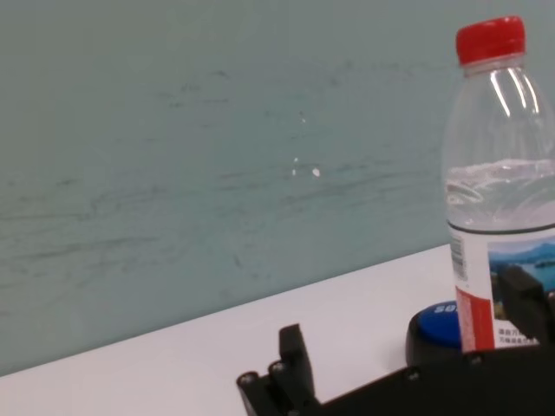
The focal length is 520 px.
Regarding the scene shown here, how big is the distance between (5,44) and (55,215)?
15.1cm

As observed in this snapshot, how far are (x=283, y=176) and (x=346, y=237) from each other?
0.108 metres

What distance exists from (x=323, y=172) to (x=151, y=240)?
0.200 meters

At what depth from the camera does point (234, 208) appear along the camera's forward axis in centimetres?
54.3

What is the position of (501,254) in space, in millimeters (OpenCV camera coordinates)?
(107, 18, 258)

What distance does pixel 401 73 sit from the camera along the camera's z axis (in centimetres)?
59.5

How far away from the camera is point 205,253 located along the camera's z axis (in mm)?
539

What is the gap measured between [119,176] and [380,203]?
0.294 m

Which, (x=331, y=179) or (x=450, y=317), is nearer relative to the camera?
(x=450, y=317)

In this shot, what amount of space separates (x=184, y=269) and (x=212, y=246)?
0.123 feet

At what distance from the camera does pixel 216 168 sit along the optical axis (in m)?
0.530

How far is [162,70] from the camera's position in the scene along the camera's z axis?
0.495 metres

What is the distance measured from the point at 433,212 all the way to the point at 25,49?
470 millimetres

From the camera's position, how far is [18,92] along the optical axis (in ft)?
1.484

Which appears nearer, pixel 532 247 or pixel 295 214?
pixel 532 247

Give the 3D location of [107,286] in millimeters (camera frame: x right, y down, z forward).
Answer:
(-170, 67, 507)

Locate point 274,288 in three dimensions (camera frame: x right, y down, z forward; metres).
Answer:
(-0.011, 0.078, 0.576)

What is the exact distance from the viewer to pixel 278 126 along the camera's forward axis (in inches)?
21.59

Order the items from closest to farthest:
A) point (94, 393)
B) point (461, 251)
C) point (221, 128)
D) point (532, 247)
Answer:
point (532, 247), point (461, 251), point (94, 393), point (221, 128)

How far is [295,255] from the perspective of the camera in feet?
1.900

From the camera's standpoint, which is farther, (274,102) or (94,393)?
(274,102)

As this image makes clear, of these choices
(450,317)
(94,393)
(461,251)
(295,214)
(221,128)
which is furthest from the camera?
(295,214)

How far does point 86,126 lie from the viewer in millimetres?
478
